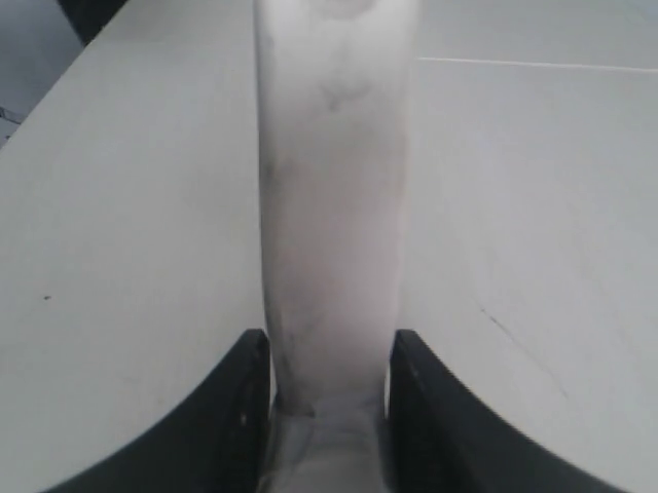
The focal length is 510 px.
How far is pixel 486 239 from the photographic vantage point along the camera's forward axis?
0.344 metres

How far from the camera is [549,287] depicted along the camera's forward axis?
0.314 metres

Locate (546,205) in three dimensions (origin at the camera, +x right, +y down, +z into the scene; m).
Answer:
(0.161, -0.016, 0.375)

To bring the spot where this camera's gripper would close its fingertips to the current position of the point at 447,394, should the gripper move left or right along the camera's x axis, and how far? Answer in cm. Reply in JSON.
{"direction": "right", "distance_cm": 1.8}

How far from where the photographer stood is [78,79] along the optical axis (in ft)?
1.580

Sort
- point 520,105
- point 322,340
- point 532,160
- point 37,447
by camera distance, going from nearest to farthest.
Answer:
point 322,340 < point 37,447 < point 532,160 < point 520,105

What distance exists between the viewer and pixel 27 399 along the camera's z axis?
24.3 cm

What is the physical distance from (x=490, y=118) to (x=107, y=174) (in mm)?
331

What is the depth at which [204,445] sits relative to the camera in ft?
0.221

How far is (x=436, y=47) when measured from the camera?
0.584m

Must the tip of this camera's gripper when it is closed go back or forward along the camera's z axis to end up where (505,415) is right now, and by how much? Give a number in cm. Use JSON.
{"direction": "forward", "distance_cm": 13.0}

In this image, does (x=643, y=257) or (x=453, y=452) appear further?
(x=643, y=257)

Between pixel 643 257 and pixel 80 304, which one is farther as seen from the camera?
pixel 643 257

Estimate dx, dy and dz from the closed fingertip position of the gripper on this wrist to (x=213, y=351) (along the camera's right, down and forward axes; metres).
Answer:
(-0.061, 0.032, 0.147)

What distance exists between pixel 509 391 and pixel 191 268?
0.192 m

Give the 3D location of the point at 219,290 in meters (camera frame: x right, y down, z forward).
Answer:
(-0.063, 0.037, 0.299)

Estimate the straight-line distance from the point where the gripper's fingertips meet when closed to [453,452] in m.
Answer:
0.055

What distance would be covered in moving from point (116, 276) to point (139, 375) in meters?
0.072

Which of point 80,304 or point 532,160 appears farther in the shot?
point 532,160

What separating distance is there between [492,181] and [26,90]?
1064mm

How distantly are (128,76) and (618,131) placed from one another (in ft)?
1.504

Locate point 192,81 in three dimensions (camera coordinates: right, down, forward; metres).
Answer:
(-0.130, -0.141, 0.492)

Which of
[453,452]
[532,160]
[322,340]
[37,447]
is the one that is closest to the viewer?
[453,452]

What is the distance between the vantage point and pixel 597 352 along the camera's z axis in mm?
280

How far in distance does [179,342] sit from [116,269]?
0.229 ft

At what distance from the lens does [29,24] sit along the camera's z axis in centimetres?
100.3

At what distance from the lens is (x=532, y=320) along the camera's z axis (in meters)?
0.294
